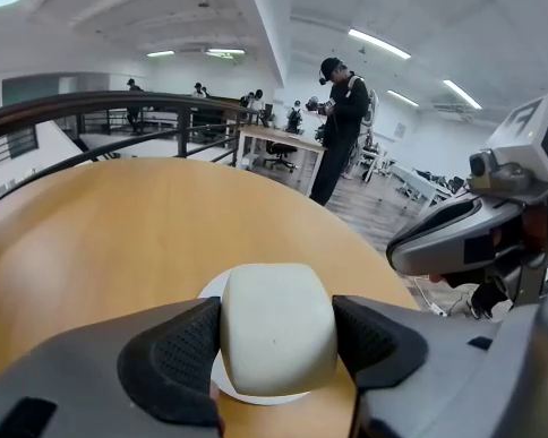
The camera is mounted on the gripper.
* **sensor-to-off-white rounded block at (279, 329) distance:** 0.2 feet
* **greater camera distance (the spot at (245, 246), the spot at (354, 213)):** the spot at (354, 213)
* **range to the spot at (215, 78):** 15.9 feet
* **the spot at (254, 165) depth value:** 10.5 feet
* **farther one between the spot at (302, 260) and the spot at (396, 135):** the spot at (396, 135)
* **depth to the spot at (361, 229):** 7.0 feet
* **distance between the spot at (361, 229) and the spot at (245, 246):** 7.3 feet
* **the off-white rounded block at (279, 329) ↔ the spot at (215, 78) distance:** 23.8 feet
